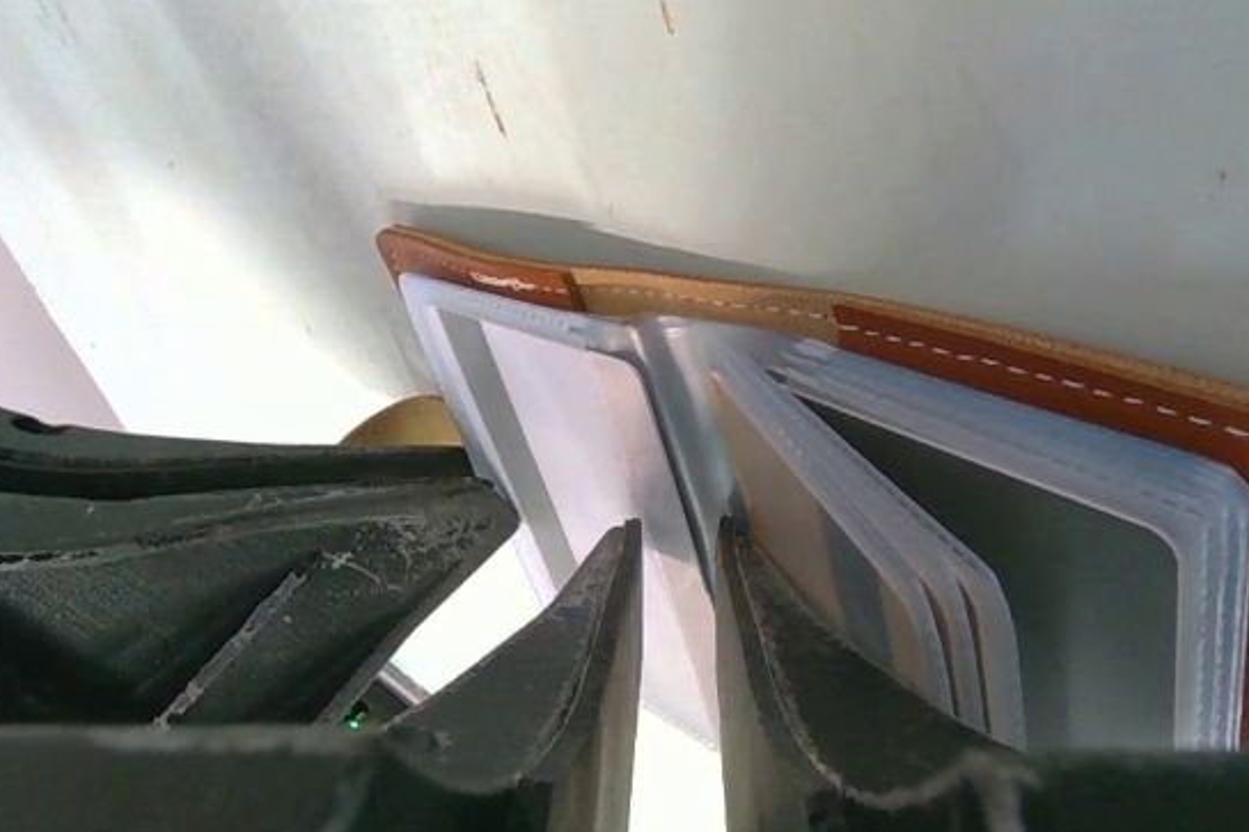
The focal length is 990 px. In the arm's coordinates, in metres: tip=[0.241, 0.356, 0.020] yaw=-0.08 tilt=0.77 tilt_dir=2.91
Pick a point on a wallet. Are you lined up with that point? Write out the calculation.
Wallet: at (1103, 537)
Where the gripper would land if lowered straight down: (692, 540)
Offset right in the picture: about 0.053 m
Offset up in the picture: about 0.047 m
Picture right, in the arm's axes = (cos(yaw), sin(yaw)) = (cos(-0.08), sin(-0.08)) = (0.997, -0.080)
Picture up, in the arm's axes = (-sin(yaw), cos(yaw)) = (0.080, 0.997)
Move = offset right * picture right + offset up * picture up = 0.053 * (0.997, -0.080) + 0.047 * (0.080, 0.997) = (0.057, 0.043) m
Target = tip + move = (0.241, 0.356) + (0.057, 0.043) = (0.298, 0.399) m
Distance to move = sqrt(0.057^2 + 0.043^2) = 0.071 m
Lined up (within 0.02 m)? 0.071 >= 0.02, so no
